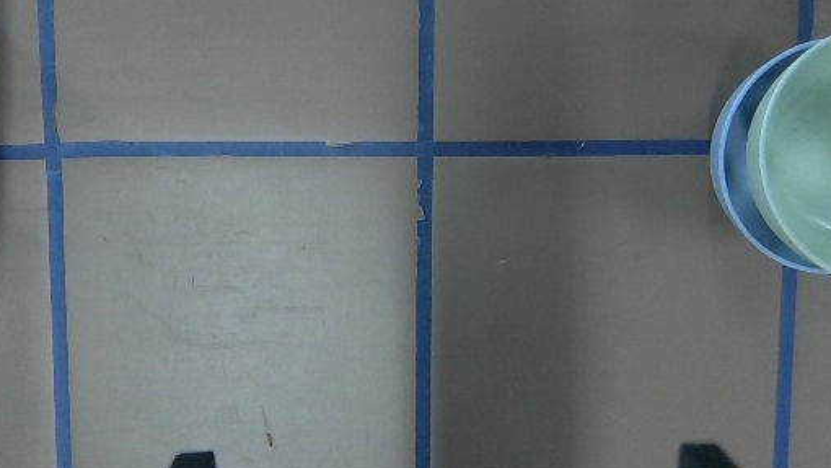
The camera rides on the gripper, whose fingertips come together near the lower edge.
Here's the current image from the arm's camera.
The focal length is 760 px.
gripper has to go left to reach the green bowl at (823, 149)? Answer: no
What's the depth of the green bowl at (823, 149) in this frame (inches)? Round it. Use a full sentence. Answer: In camera coordinates, the green bowl at (823, 149) has a depth of 19 inches.
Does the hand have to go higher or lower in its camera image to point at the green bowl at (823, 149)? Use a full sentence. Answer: To line up on the green bowl at (823, 149), the camera view shows the gripper should go up.
